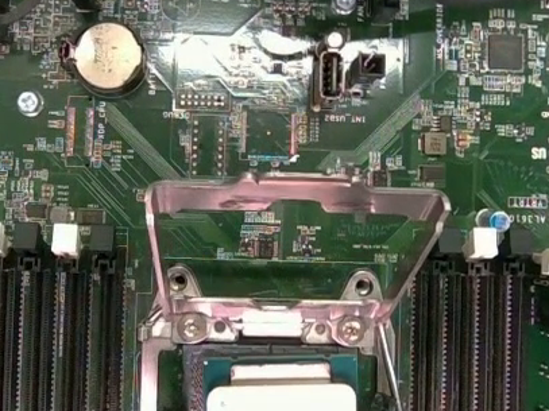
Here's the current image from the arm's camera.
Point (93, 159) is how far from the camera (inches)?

6.3 inches

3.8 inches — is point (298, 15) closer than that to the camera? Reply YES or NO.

NO

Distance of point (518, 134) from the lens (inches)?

6.8 inches

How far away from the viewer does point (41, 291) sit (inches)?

6.0 inches

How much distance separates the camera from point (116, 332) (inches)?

6.2 inches

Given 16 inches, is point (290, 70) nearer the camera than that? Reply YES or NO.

YES

